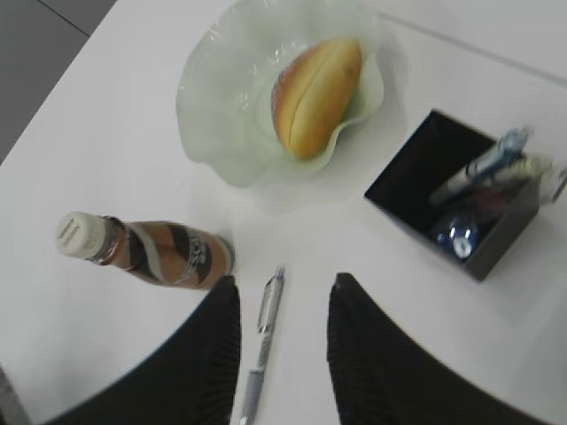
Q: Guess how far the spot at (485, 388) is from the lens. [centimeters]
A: roughly 30.7 centimeters
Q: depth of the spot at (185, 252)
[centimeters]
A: roughly 36.8 centimeters
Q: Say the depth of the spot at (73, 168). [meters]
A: roughly 0.595 meters
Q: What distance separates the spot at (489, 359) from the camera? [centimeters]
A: roughly 31.0 centimeters
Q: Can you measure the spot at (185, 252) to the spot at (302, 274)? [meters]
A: roughly 0.106 meters
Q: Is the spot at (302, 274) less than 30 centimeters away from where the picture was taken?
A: nope
